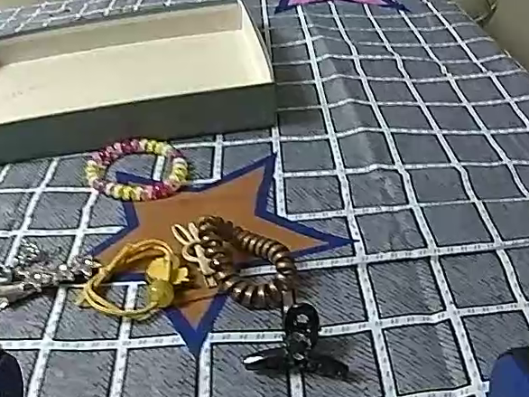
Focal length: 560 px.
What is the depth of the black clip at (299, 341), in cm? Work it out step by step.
Actual span ~ 3.0 cm
Opposite edges: (297, 370), (302, 302)
Span in pixels = sqrt((302 - 297)**2 + (370 - 302)**2) = 68 px
Distance from the camera = focal length * actual span / span in pixels = 560 * 3.0 / 68 = 24.7 cm
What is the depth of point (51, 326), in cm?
26.4
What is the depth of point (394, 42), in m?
0.531
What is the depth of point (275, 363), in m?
0.235
